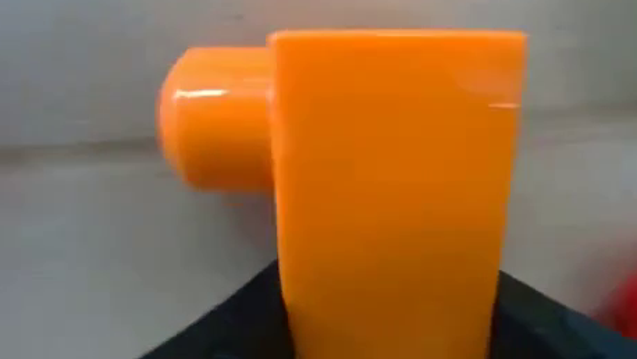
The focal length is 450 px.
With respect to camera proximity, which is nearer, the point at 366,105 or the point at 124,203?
the point at 366,105

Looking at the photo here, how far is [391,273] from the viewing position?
0.075 meters

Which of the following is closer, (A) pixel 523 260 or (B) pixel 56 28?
(B) pixel 56 28

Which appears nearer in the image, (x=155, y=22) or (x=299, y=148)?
(x=299, y=148)

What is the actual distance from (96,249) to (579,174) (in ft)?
0.383

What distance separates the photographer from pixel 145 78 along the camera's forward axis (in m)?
0.095

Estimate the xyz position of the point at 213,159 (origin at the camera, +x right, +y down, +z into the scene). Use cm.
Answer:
(-1.9, -0.4, 8.2)

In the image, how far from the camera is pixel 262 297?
0.262ft

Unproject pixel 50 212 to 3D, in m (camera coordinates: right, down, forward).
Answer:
(-0.059, 0.007, 0.102)

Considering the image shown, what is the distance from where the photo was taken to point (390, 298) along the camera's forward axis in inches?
3.00

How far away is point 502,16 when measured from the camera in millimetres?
97

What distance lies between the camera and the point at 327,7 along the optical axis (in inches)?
3.70

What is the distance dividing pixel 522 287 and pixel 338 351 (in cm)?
3.6

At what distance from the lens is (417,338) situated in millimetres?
78

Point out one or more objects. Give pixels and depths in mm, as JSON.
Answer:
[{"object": "orange brick", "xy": [395, 201], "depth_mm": 71}]

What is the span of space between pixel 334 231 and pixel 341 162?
1.2 centimetres

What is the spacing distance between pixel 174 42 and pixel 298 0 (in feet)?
0.088

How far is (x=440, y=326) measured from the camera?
77mm
